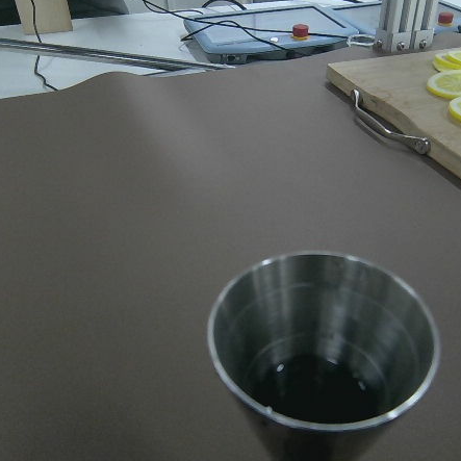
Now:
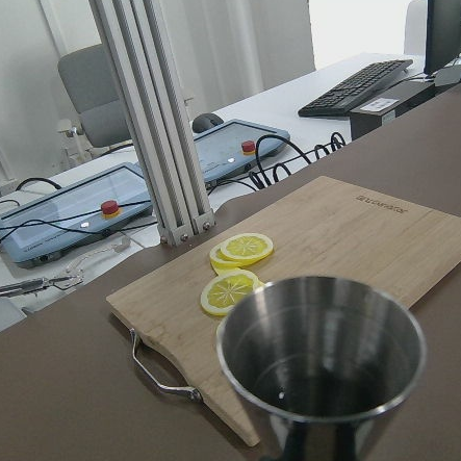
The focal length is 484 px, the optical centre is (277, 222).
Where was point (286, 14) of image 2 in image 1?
out of view
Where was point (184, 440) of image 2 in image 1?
[409, 172]
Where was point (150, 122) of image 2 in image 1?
out of view
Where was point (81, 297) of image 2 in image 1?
[296, 65]
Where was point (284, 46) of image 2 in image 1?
out of view
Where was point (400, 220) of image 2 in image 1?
out of view
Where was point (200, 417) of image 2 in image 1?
[423, 163]
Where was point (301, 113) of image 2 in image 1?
out of view
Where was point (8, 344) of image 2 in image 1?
[230, 78]
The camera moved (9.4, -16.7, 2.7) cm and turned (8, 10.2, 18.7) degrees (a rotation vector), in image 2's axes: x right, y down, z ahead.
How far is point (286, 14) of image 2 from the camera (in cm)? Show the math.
Match in image 1: out of view, so can't triangulate
Estimated depth ≈ 238.8 cm
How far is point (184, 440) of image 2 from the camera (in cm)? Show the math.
Match in image 1: (409, 172)
Lens distortion: small
Without the rotation = (409, 172) rotated by (-8, -10.2, -18.7) degrees = (309, 215)
Shift in y = 215 - 440 = -225 px
Pixels from centre = 215 - 222 = -7 px
Depth = (focal length · move down - pixels from centre · move ahead) / shift = (484 · (-16.7) - (-7) · 2.7) / (-225) = (-8082.8 - (-18.9)) / (-225) = -8063.9 / (-225) = 35.8 cm
